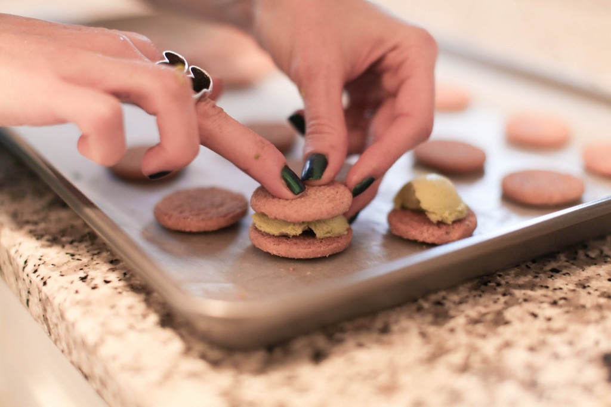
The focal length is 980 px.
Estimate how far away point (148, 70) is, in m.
0.425
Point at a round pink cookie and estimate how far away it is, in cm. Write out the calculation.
Location: (304, 203)
Edges: (252, 206), (351, 200)
Size in pixels = sqrt((351 - 252)^2 + (206 - 200)^2) = 99 px
Physical size ≈ 4.9 cm
Depth = focal length * physical size / size in pixels = 980 * 4.9 / 99 = 48.5 cm
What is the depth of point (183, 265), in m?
0.487
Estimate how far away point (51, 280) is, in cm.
45.9
